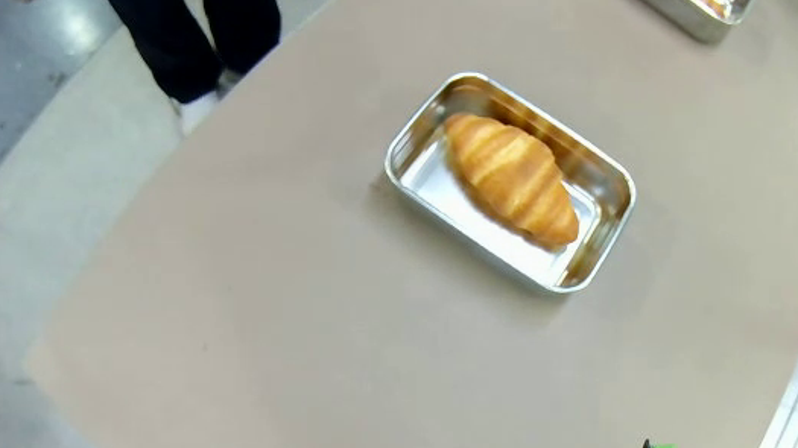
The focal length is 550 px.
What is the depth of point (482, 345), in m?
0.45
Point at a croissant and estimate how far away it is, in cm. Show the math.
Location: (511, 178)
Edges: (444, 138), (574, 214)
Size in the image = √((574 − 444)² + (214 − 138)²) = 151 px
Real size ≈ 12.7 cm
Depth = focal length × real size / size in the image = 550 × 12.7 / 151 = 46.3 cm
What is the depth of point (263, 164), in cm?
44.4
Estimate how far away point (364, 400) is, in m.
0.42
